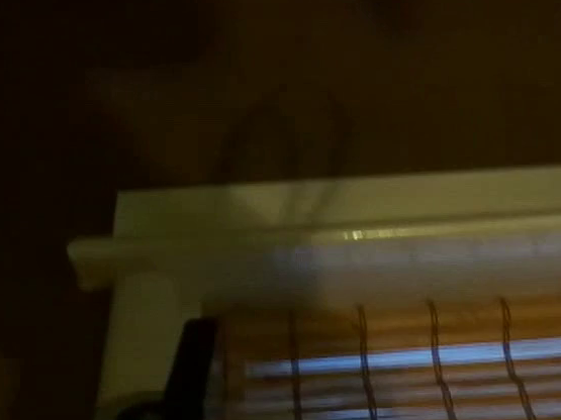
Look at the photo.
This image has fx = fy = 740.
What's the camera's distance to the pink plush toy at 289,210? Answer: I can't answer that: there isn't a pink plush toy in the photo.
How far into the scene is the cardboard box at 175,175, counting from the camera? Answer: No cardboard box in view, so I can't say.
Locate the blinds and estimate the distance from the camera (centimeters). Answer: 471,395, 49.5 cm
